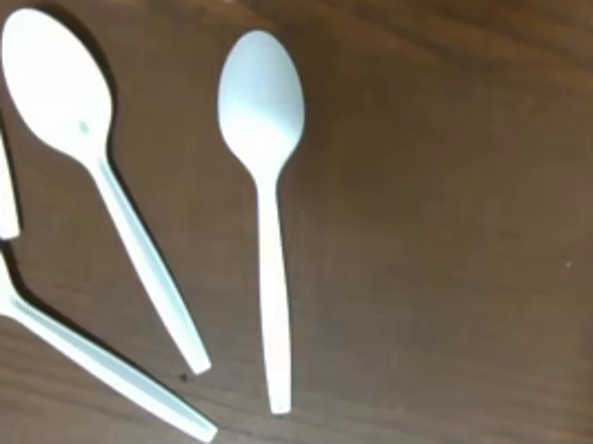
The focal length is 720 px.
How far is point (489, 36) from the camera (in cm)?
33.2
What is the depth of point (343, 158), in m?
0.32
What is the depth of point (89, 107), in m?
0.31
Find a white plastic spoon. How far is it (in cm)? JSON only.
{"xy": [56, 81], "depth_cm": 30.7}
